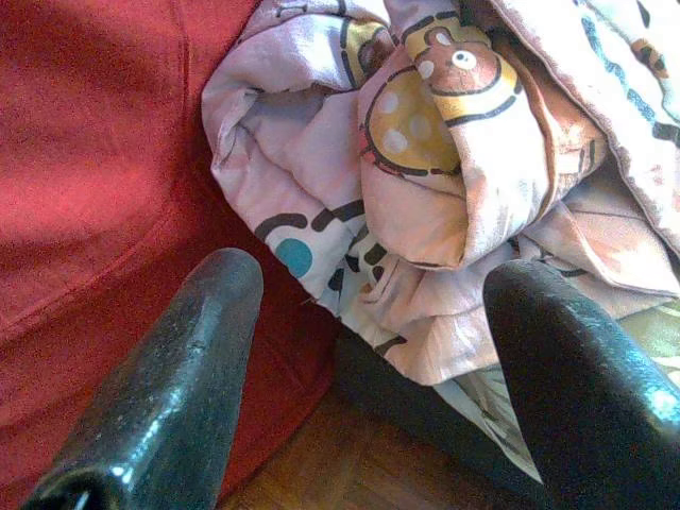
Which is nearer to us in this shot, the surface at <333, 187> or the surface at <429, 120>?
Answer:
surface at <429, 120>
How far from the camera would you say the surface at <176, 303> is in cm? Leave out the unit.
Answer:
7.6
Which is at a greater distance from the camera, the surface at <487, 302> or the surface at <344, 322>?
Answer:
surface at <344, 322>
